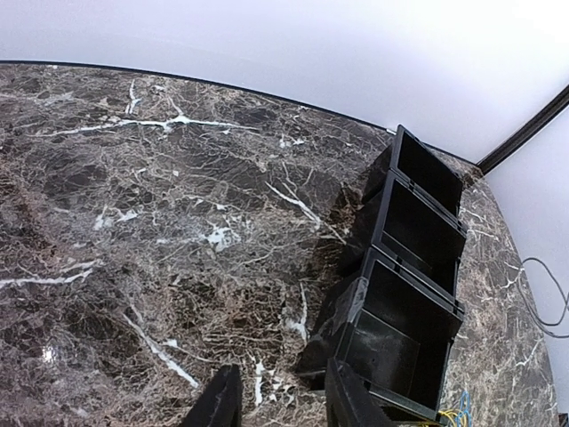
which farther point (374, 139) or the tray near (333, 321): Point (374, 139).
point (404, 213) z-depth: 14.2 inches.
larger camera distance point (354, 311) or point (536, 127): Point (536, 127).
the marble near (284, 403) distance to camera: 9.3 inches.
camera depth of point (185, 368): 8.7 inches.
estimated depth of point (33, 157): 9.7 inches.
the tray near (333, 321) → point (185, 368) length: 5.1 inches.
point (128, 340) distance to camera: 8.4 inches.
